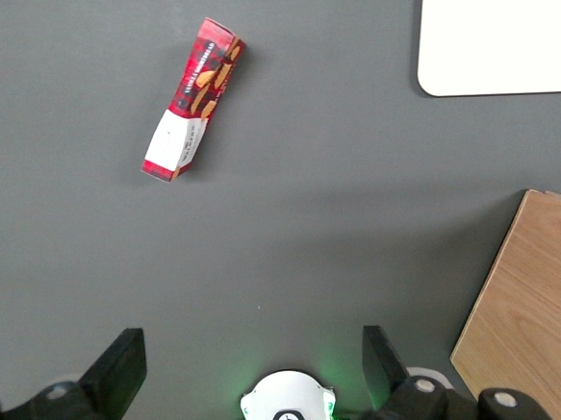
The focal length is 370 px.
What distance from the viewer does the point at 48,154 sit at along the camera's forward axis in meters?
0.58

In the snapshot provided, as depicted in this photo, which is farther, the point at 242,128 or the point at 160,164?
the point at 242,128

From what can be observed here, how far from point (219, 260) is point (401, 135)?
1.195 feet

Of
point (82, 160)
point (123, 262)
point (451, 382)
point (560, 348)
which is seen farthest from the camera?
point (451, 382)

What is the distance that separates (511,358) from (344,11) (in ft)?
1.89

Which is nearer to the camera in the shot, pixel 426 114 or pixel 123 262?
pixel 426 114

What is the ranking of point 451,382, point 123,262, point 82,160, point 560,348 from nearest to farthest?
point 560,348 < point 82,160 < point 123,262 < point 451,382

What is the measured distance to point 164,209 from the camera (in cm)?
61.5

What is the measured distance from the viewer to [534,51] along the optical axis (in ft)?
1.79

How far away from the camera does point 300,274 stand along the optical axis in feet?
2.16

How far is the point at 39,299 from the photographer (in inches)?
26.13

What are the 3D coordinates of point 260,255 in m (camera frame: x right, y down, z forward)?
(-0.035, 0.078, 0.644)

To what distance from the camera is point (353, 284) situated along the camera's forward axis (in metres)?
0.67

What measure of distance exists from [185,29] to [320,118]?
0.23 metres

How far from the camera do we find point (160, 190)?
23.81 inches

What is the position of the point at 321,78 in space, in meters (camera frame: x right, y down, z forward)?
(0.062, -0.197, 0.556)

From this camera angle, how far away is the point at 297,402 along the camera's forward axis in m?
0.67

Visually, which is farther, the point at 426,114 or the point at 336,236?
the point at 336,236

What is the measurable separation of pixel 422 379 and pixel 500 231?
635mm

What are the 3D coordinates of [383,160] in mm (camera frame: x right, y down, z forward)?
(165, -79, 598)

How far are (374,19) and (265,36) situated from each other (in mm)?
159

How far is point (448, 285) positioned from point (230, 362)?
432 mm

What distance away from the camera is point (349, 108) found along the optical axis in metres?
0.57
